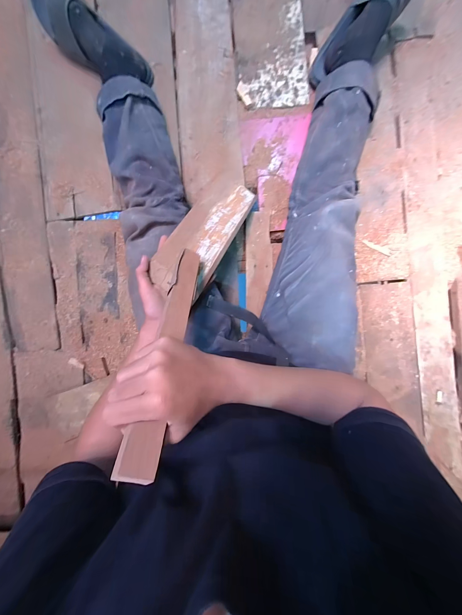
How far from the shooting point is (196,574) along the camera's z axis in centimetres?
17.3

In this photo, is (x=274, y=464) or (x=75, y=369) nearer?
(x=274, y=464)

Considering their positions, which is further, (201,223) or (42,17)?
(42,17)

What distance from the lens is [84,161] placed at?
0.614 m

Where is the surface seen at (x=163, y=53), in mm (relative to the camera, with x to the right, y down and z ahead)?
(-176, -661, 610)

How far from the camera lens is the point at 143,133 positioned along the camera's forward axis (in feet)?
1.705

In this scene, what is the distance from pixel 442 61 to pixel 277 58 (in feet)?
1.379

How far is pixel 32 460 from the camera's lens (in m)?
0.648

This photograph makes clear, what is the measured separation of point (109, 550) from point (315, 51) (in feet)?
3.349

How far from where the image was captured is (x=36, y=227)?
2.033 ft

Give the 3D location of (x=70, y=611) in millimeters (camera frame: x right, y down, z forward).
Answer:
(-113, 215, 165)

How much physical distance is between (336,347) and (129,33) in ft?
3.060

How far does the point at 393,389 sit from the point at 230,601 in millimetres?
621

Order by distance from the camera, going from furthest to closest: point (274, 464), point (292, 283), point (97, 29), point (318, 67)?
1. point (318, 67)
2. point (97, 29)
3. point (292, 283)
4. point (274, 464)

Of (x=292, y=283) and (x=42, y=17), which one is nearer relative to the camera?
(x=292, y=283)

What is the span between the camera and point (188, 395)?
8.73 inches

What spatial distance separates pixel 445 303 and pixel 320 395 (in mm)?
555

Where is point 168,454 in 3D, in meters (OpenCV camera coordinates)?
(-0.079, 0.184, 0.294)

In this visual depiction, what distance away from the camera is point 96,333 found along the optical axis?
63.3cm

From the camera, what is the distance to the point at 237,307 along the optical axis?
479 mm

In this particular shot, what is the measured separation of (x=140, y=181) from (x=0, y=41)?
60.7 cm

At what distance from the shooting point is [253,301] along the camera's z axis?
61.3cm

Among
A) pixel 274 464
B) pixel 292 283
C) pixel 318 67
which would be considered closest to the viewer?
pixel 274 464
